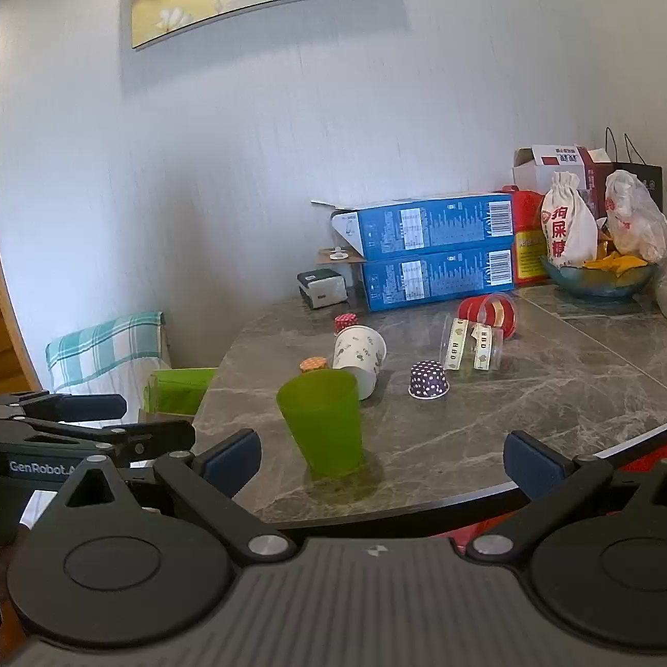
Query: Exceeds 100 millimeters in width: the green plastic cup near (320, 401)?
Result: No
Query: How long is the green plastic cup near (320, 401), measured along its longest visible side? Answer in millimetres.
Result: 102
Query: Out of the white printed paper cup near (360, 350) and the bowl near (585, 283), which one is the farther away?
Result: bowl
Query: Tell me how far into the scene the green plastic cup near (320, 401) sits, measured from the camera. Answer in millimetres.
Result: 340
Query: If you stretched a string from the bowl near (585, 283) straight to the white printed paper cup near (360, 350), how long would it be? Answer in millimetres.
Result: 432
